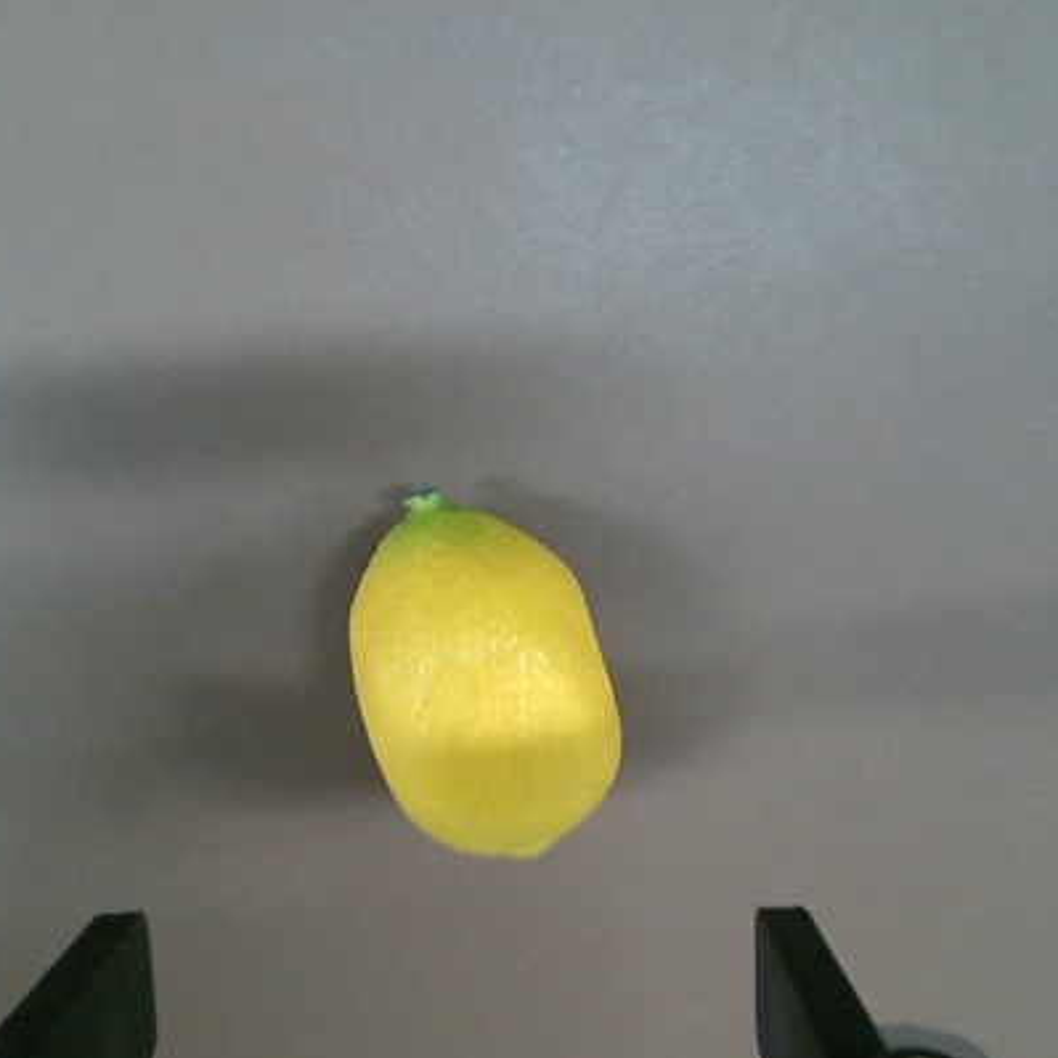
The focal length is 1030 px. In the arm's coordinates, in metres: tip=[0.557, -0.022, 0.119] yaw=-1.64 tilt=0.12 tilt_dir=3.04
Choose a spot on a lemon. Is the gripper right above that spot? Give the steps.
Lemon: at (486, 688)
Where the gripper would land: (472, 756)
Offset right in the picture: about 0.003 m
Offset up in the picture: about 0.015 m
Picture right, in the arm's axes = (cos(yaw), sin(yaw)) = (cos(-1.64), sin(-1.64)) = (-0.069, -0.998)
Picture up, in the arm's axes = (-sin(yaw), cos(yaw)) = (0.998, -0.069)
Move = offset right * picture right + offset up * picture up = 0.003 * (-0.069, -0.998) + 0.015 * (0.998, -0.069) = (0.015, -0.004) m
Goal = tip + move = (0.557, -0.022) + (0.015, -0.004) = (0.572, -0.026) m
Distance to move = sqrt(0.015^2 + (-0.004)^2) = 0.016 m
Lined up (within 0.02 m)? 0.016 < 0.02, so yes
